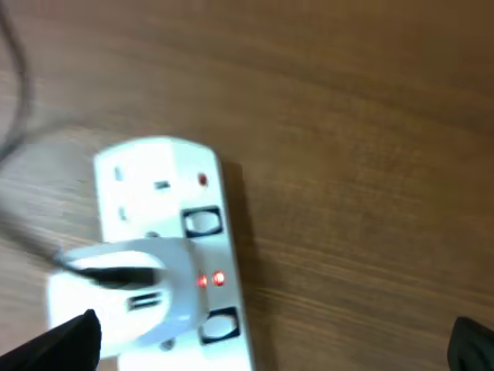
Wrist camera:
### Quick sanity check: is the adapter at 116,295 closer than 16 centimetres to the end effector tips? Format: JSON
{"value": true}

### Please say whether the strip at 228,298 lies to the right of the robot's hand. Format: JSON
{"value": false}

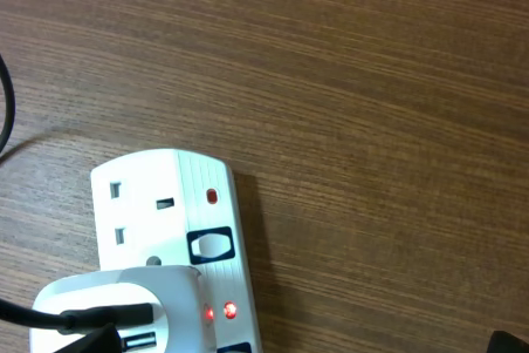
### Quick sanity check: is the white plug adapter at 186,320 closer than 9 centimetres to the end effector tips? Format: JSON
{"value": true}

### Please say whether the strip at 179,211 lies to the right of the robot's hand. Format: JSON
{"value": false}

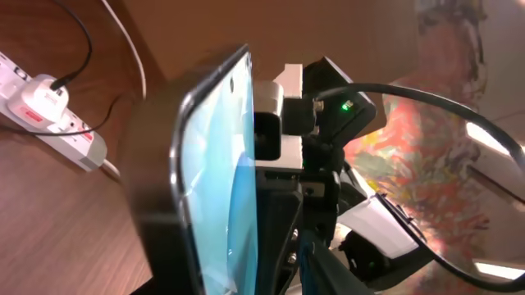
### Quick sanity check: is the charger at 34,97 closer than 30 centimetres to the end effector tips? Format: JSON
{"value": false}

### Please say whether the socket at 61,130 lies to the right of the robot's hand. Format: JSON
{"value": false}

